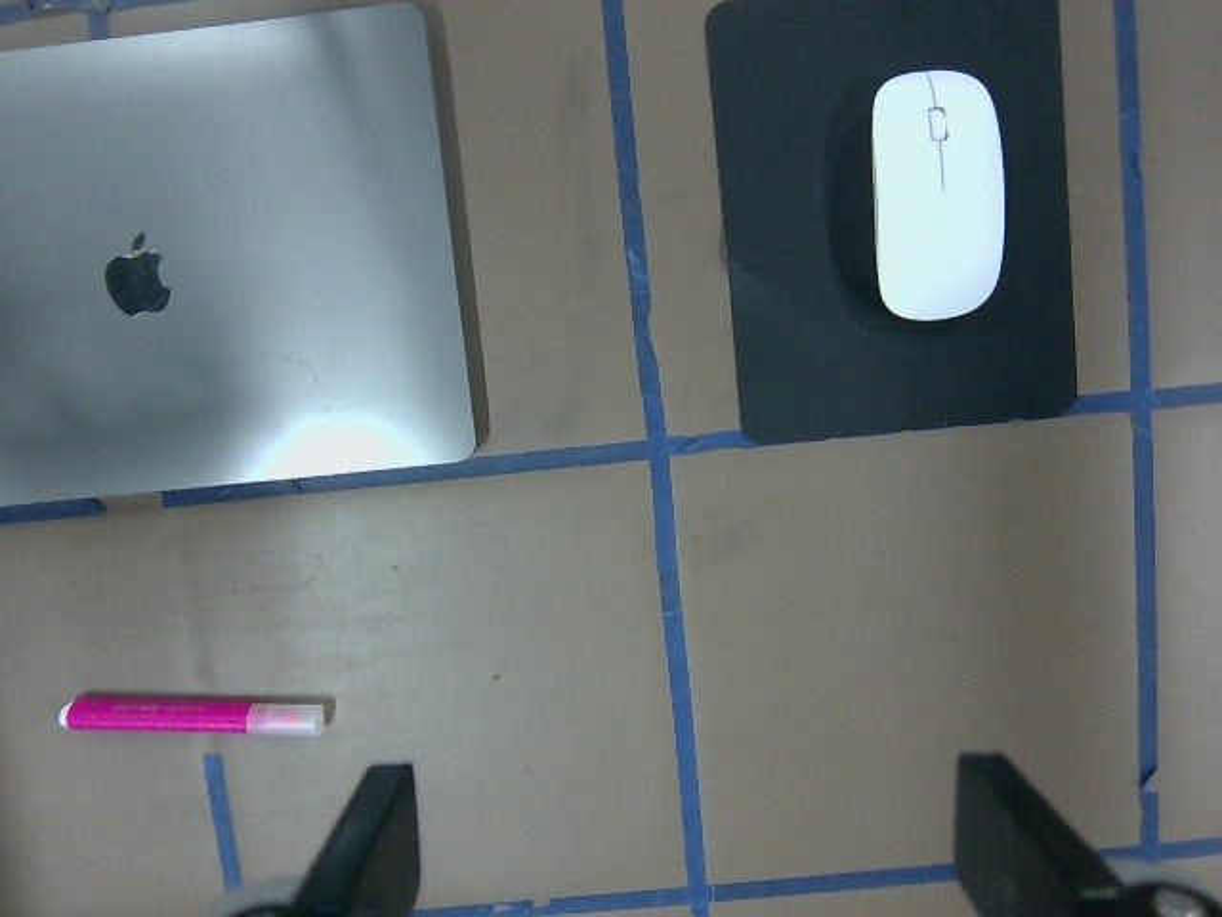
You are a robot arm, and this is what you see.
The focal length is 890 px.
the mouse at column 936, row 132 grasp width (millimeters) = 58
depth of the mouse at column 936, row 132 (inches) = 15.7
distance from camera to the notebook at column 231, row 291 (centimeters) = 42.6
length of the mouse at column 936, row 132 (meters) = 0.112
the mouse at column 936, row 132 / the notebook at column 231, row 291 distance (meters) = 0.336
